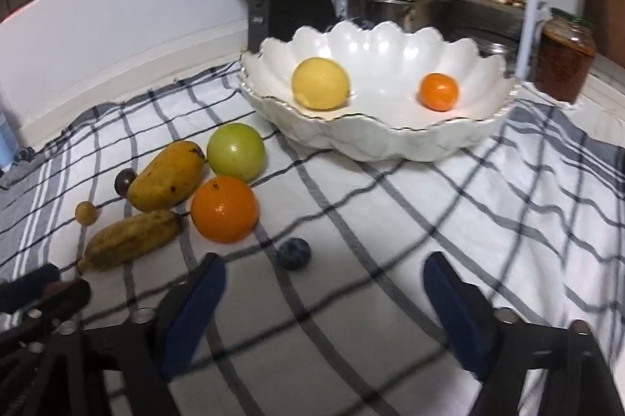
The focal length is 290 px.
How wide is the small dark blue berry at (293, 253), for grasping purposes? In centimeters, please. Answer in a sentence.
Width-wise, the small dark blue berry at (293, 253) comes in at 2.3 cm.
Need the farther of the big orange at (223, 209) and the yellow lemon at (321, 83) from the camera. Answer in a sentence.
Depth comparison of the big orange at (223, 209) and the yellow lemon at (321, 83): the farther is the yellow lemon.
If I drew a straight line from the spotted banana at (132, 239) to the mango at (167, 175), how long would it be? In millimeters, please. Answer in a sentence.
Going straight from the spotted banana at (132, 239) to the mango at (167, 175) covers 59 mm.
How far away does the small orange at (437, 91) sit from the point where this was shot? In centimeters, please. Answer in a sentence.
The depth of the small orange at (437, 91) is 28.5 cm.
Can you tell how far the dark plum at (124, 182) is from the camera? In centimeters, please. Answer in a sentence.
The camera sees the dark plum at (124, 182) at a depth of 22.4 cm.
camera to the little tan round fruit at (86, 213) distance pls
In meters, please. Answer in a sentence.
Looking through the camera, the little tan round fruit at (86, 213) is about 0.200 m away.
